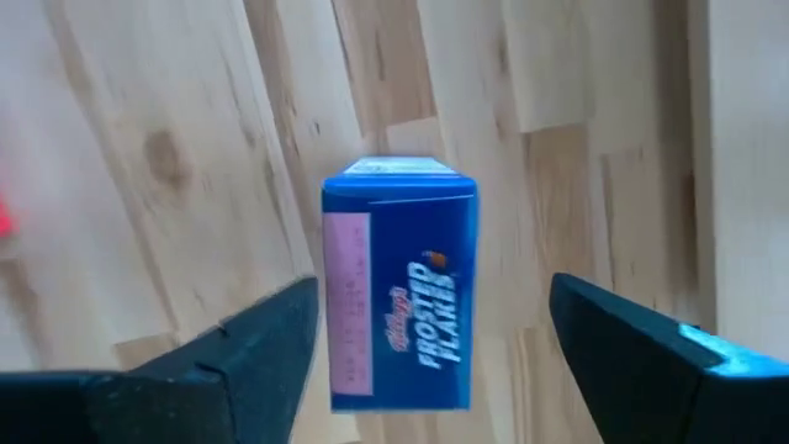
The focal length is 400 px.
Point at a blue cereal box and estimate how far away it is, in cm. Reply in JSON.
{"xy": [401, 204], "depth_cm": 10.9}
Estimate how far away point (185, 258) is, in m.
0.23
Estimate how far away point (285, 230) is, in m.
0.23
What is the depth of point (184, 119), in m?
0.21
